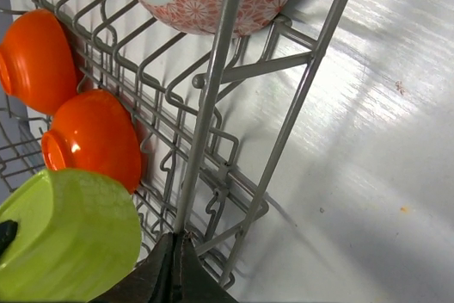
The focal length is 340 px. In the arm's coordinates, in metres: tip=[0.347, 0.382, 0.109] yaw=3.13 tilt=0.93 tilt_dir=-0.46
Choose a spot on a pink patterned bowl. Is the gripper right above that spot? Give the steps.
Pink patterned bowl: at (193, 14)
Where the gripper would land: (299, 182)
Gap right in the picture ≈ -0.037 m
Gap up in the picture ≈ 0.088 m
Picture right, in the arm's axes = (cos(yaw), sin(yaw)) = (cos(3.13), sin(3.13)) = (-1.000, 0.012)
Picture up, in the arm's axes = (-sin(yaw), cos(yaw)) = (-0.012, -1.000)
Move = gap right × picture right + gap up × picture up = -0.037 × (-1.000, 0.012) + 0.088 × (-0.012, -1.000) = (0.036, -0.088) m
New position = tip + move = (0.347, 0.382) + (0.036, -0.088) = (0.383, 0.294) m
Length of the move = √(0.036² + (-0.088)²) = 0.095 m
Lined up (within 0.02 m)? 0.095 ≥ 0.02, so no
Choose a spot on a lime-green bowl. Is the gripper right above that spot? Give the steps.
Lime-green bowl: at (75, 246)
Where the gripper would land: (299, 182)
Gap right in the picture ≈ -0.049 m
Gap up in the picture ≈ -0.018 m
Picture right, in the arm's axes = (cos(yaw), sin(yaw)) = (cos(3.13), sin(3.13)) = (-1.000, 0.012)
Picture up, in the arm's axes = (-sin(yaw), cos(yaw)) = (-0.012, -1.000)
Move = gap right × picture right + gap up × picture up = -0.049 × (-1.000, 0.012) + (-0.018) × (-0.012, -1.000) = (0.049, 0.017) m
New position = tip + move = (0.347, 0.382) + (0.049, 0.017) = (0.396, 0.399) m
Length of the move = √(0.049² + 0.017²) = 0.052 m
Lined up (within 0.02 m)? 0.052 ≥ 0.02, so no
